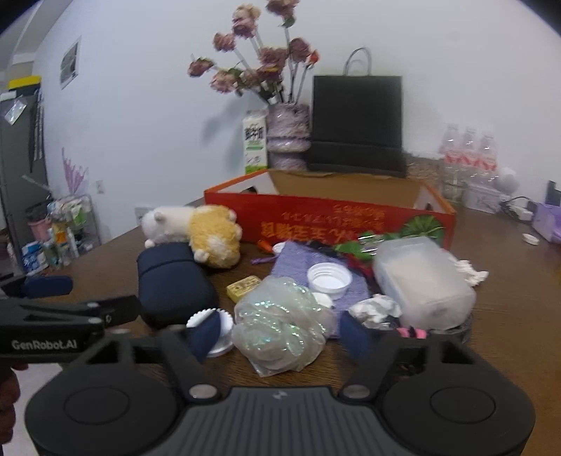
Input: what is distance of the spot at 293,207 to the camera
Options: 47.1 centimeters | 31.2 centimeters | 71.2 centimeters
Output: 31.2 centimeters
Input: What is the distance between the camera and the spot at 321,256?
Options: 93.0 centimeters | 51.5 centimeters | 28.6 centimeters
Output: 28.6 centimeters
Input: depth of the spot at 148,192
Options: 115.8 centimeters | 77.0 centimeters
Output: 115.8 centimeters
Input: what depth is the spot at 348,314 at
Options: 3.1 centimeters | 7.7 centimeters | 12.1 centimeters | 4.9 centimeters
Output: 12.1 centimeters
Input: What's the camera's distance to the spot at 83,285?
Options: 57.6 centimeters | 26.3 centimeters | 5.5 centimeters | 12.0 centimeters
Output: 26.3 centimeters
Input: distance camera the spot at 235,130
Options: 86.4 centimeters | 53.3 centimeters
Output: 86.4 centimeters
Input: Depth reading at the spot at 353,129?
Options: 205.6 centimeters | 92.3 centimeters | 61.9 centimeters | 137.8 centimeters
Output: 61.9 centimeters
